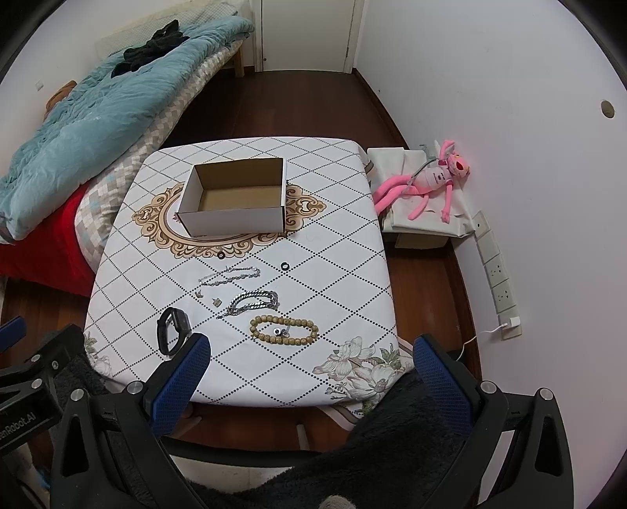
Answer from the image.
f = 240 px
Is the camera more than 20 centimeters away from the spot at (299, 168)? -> yes
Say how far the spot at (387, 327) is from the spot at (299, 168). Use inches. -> 14.3
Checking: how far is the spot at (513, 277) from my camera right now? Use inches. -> 21.3
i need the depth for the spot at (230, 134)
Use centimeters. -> 120.7
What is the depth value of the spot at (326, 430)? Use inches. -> 24.9
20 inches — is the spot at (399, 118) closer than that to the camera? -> no
